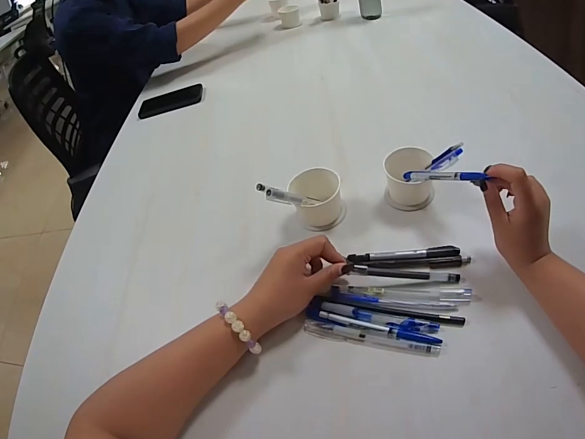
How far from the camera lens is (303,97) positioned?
0.73m

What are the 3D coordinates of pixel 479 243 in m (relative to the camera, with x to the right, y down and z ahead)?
(0.224, 0.038, 0.430)

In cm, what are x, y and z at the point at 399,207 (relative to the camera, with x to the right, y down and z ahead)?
(14.1, -1.3, 49.9)

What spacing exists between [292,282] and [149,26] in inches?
30.22

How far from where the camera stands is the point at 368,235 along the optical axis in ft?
1.56

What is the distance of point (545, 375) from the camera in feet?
0.97

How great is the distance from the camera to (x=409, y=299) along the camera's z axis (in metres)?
0.40

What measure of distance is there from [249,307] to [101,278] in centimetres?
24.3

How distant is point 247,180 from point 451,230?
307 millimetres

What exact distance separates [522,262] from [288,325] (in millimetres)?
258

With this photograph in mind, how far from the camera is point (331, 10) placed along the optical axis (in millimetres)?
1012

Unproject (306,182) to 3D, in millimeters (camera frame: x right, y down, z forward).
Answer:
(18, -50, 511)

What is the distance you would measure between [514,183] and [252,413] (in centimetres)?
33.8

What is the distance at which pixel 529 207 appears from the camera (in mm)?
327

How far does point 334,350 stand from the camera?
1.256 feet

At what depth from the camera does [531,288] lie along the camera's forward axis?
13.71 inches

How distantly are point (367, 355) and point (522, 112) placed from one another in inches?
17.67

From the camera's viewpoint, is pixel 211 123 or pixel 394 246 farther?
pixel 211 123

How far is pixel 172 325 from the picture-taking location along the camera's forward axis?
0.44m
